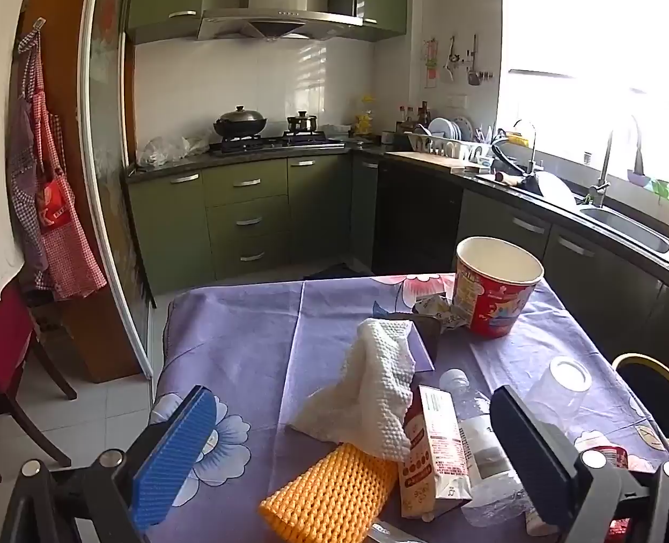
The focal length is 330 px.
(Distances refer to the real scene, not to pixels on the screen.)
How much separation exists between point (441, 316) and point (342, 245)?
1.699 m

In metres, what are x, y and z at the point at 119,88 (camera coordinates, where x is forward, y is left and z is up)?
(1.289, 1.152, 1.002)

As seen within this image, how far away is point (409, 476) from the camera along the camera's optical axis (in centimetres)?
23.4

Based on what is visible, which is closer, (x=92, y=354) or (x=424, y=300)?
(x=424, y=300)

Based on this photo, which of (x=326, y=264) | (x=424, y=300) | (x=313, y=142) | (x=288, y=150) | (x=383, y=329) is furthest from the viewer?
(x=326, y=264)

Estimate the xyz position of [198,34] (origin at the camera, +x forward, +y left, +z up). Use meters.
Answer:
(1.518, 0.850, 1.476)

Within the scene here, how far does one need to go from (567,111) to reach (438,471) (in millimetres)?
1709

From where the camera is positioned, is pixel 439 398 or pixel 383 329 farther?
pixel 383 329

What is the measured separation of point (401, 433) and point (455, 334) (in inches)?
9.39

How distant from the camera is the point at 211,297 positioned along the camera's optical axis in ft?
1.587

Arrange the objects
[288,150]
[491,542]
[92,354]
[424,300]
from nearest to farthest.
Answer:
1. [491,542]
2. [424,300]
3. [92,354]
4. [288,150]

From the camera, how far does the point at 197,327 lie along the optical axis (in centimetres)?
43.6

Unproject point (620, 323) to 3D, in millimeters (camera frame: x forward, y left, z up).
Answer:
(665, -807, -128)

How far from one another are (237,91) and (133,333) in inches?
63.18

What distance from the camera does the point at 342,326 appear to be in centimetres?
46.3

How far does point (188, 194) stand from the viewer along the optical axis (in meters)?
1.565

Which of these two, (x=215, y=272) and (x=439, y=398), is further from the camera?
(x=215, y=272)

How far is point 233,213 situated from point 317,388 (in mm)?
1529

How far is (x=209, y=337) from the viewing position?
0.428 meters

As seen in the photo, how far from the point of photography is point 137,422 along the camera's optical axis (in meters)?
1.024

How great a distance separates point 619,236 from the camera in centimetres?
67.6

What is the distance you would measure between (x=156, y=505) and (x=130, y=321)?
51.68 inches

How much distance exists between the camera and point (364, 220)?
1901 mm
